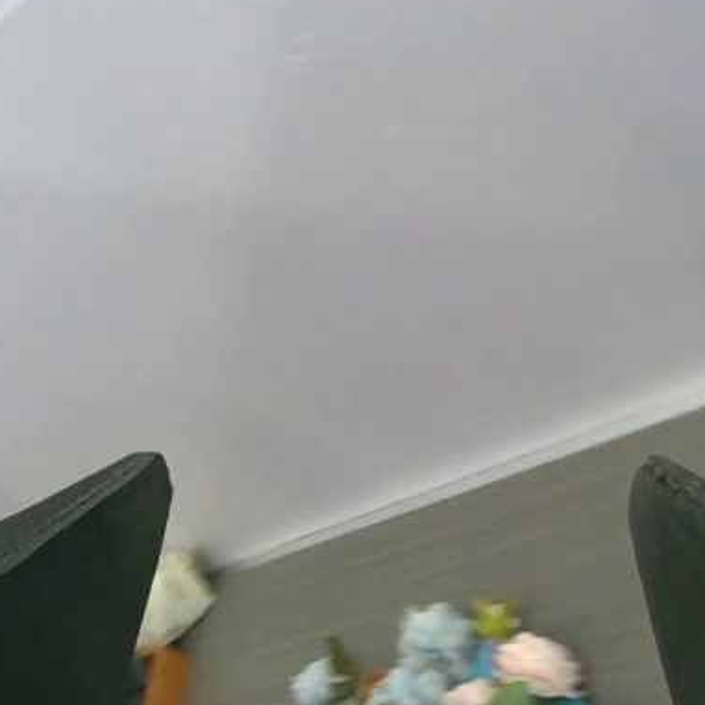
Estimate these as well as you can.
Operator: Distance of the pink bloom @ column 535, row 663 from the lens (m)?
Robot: 0.618m.
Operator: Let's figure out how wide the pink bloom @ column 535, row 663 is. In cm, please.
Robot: Somewhere near 4.4cm.
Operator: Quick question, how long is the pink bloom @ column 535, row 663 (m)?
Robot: I'd put the pink bloom @ column 535, row 663 at 0.065m.
